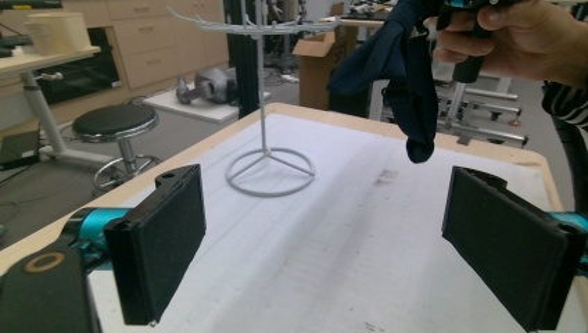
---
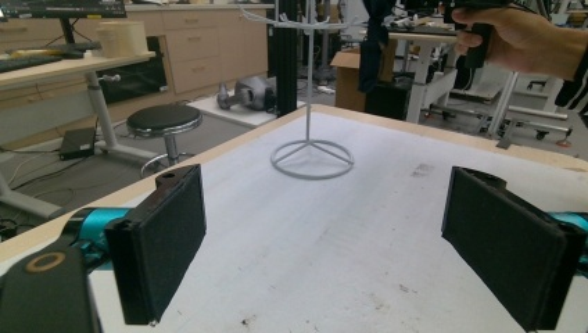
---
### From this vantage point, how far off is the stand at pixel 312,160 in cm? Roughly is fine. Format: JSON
{"result_cm": 50}

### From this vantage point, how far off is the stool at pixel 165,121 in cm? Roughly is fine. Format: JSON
{"result_cm": 128}

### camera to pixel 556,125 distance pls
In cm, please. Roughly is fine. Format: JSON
{"result_cm": 242}

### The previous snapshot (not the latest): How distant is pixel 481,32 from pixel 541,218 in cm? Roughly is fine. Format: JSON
{"result_cm": 26}

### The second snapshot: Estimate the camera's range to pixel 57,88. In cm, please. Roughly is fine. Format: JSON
{"result_cm": 194}

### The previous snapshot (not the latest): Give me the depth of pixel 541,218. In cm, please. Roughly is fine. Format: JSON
{"result_cm": 6}

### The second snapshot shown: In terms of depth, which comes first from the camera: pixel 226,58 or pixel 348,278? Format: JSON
{"result": "pixel 348,278"}

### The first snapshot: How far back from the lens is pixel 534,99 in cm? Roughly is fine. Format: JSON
{"result_cm": 279}

